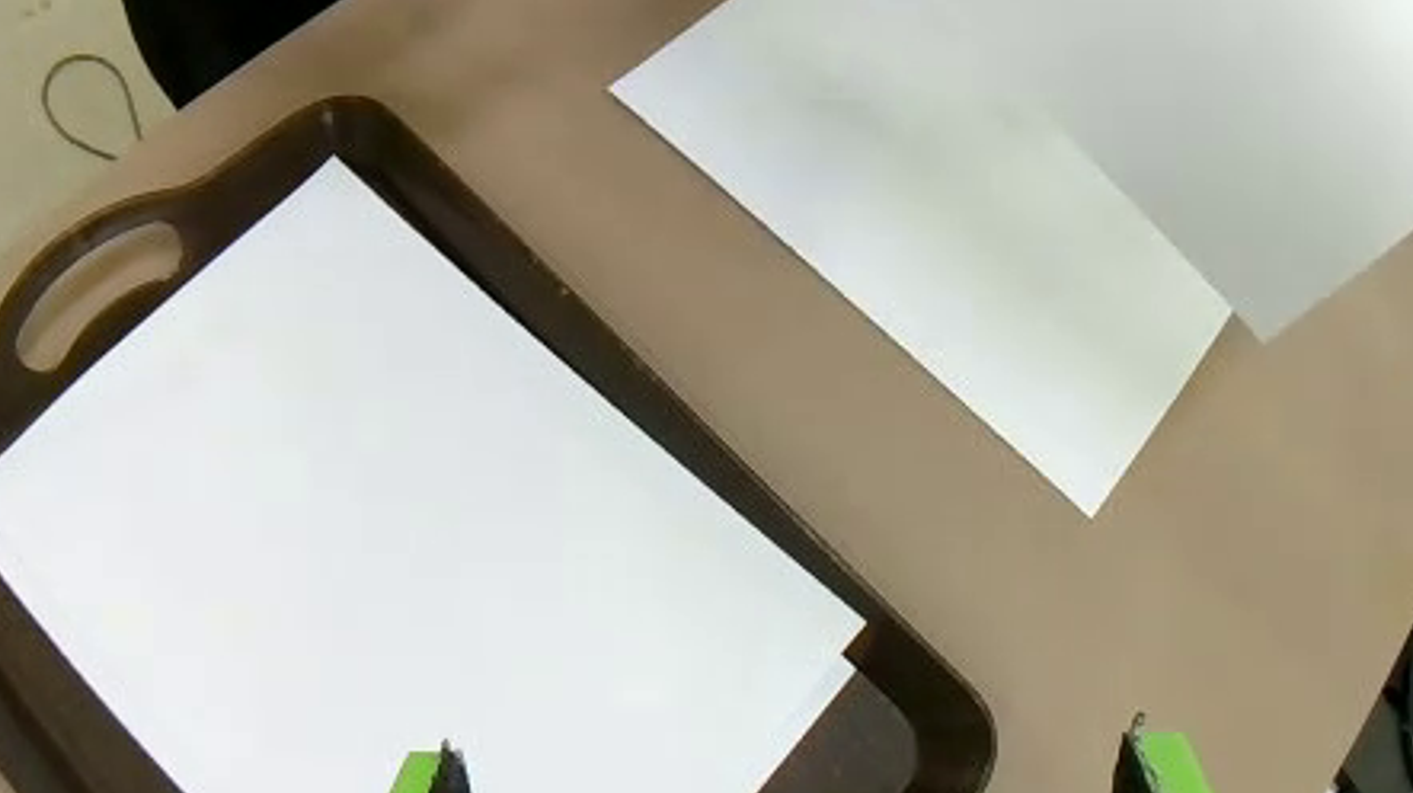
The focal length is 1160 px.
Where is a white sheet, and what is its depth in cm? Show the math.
Pixel: (826, 97)
Endpoints: (726, 6), (1170, 402)
Apparent span = sqrt((1170 - 726)^2 + (402 - 6)^2) = 595 px
Real span: about 29.3 cm
Distance = focal length * real span / apparent span = 1160 * 29.3 / 595 = 57.1 cm
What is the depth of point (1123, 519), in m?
0.505
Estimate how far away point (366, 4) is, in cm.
51.0
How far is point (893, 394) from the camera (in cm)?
50.0
